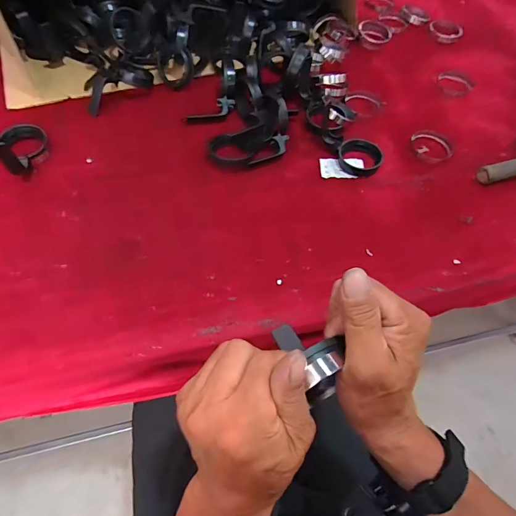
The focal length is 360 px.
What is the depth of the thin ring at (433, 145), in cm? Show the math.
Edges: (410, 147), (452, 147)
Actual span ≈ 7.0 cm
Apparent span = 452 − 410 = 42 px
Depth = focal length × actual span / apparent span = 360 × 7.0 / 42 = 60.0 cm
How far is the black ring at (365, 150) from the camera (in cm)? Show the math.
Edges: (337, 158), (383, 158)
Actual span ≈ 7.2 cm
Apparent span = 383 − 337 = 46 px
Depth = focal length × actual span / apparent span = 360 × 7.2 / 46 = 56.3 cm
